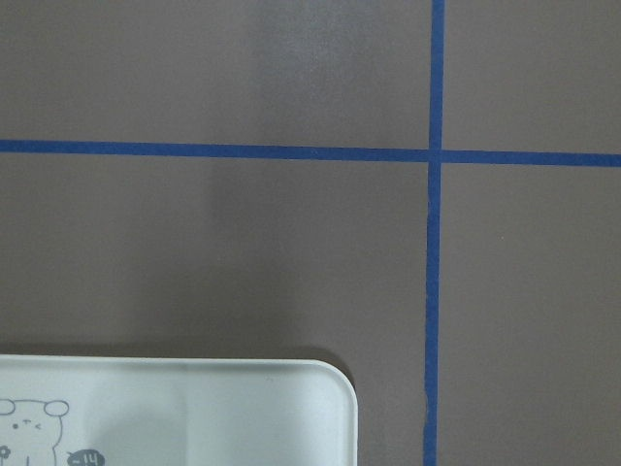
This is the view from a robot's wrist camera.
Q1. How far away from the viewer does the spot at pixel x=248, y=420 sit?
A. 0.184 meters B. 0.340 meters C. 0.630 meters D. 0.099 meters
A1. B

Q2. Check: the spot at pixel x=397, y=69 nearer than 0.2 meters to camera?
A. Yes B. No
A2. B

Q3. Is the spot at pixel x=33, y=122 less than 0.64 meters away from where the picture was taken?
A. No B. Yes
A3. B

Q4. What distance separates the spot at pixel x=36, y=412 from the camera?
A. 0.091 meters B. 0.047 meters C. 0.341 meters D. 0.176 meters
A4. C

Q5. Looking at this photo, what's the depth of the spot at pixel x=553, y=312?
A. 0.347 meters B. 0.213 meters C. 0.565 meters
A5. A

